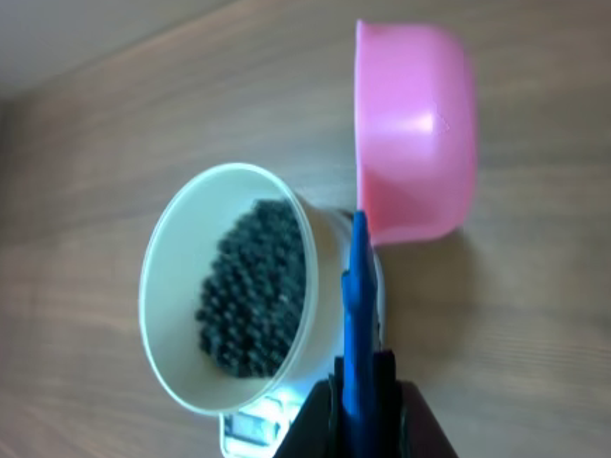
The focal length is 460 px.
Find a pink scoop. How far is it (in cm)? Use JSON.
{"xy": [416, 101], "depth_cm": 13.0}
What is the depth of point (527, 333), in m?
0.293
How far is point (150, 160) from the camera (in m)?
0.550
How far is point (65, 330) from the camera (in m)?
0.597
